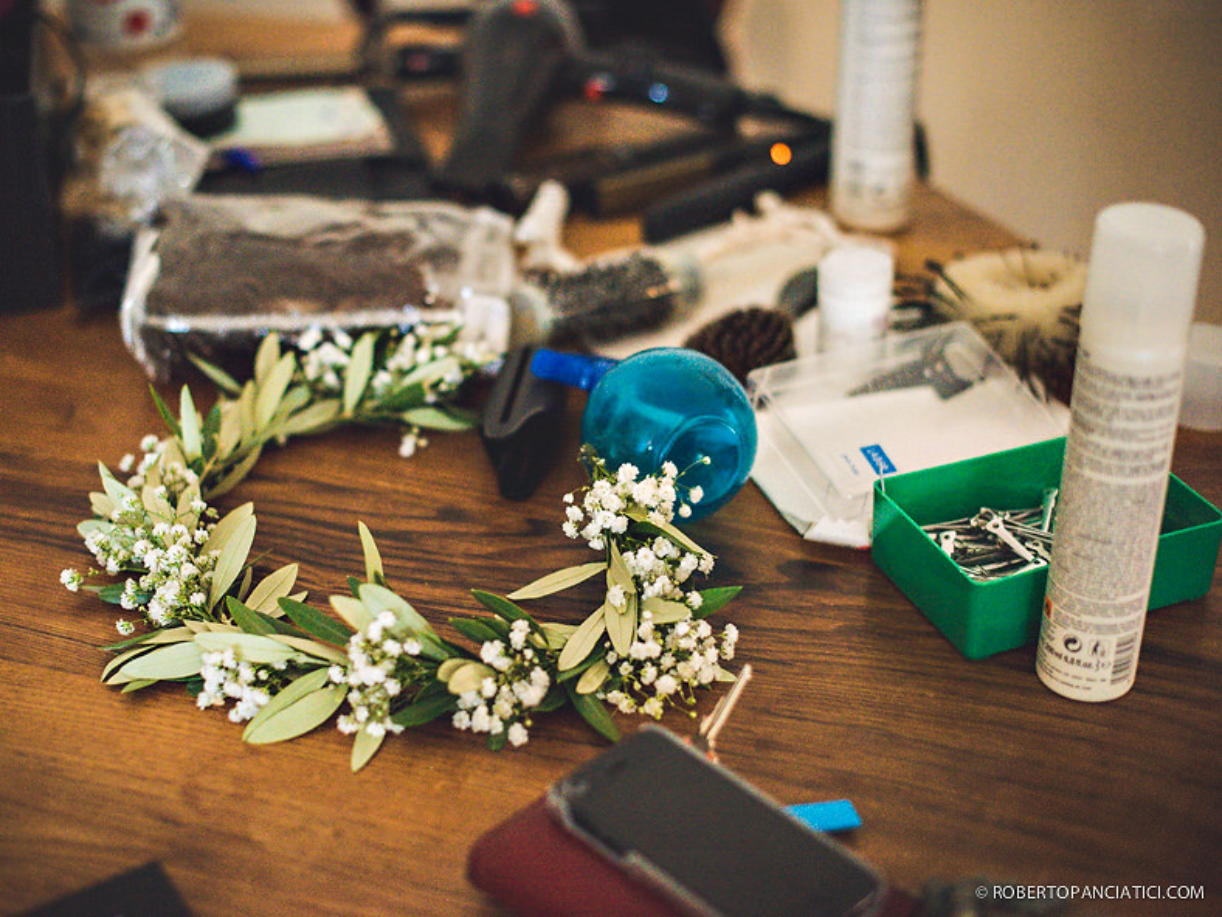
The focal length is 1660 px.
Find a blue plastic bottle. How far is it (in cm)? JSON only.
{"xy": [664, 416], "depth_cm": 67.7}
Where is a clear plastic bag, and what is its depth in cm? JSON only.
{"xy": [310, 273], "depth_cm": 82.7}
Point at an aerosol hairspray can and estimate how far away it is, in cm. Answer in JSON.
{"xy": [1117, 446], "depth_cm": 56.7}
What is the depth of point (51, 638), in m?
0.67
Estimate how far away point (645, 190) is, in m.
1.02
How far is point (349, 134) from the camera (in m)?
1.08
